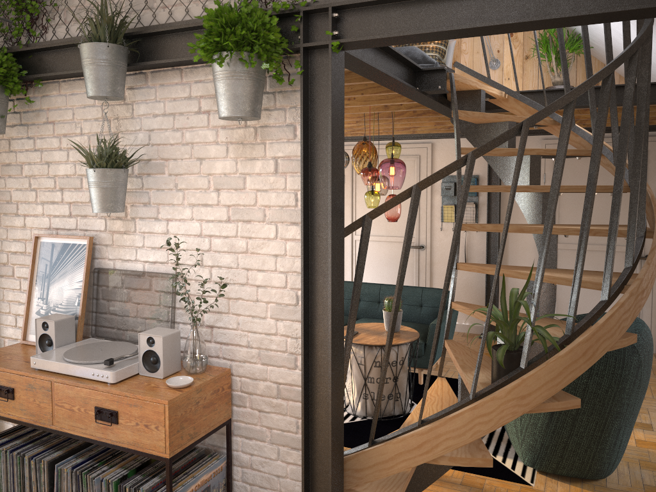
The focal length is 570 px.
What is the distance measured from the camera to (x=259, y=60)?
7.35 feet

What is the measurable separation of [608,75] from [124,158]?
219cm

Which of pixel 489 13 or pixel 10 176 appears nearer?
pixel 489 13

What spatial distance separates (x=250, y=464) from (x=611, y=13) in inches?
91.7

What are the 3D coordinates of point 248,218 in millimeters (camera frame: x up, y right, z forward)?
(17, -356, 2537)

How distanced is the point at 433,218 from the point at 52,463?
524cm

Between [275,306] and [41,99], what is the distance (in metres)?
1.74

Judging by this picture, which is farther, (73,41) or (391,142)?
(391,142)

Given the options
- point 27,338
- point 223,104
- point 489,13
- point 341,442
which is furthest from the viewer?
point 27,338

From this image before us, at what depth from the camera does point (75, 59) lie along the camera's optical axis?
2.86 metres

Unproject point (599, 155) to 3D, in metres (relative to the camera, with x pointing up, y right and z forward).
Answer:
(0.29, 1.17, 2.45)

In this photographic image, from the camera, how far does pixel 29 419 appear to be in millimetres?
2542

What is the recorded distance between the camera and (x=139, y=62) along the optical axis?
269 centimetres

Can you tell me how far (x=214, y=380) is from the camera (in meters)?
2.48

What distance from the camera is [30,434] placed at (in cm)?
282

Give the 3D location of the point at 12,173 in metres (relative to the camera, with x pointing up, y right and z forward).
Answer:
(0.27, -1.76, 3.16)

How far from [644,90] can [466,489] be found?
2405mm

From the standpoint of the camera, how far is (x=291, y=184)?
2437 millimetres

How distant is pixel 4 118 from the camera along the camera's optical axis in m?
2.98

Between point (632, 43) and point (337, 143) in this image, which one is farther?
point (632, 43)

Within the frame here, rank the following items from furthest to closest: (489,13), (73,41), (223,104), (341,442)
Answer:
(73,41)
(341,442)
(223,104)
(489,13)

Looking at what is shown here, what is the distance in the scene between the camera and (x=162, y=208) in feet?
8.98

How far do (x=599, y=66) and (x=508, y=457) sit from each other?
435 cm
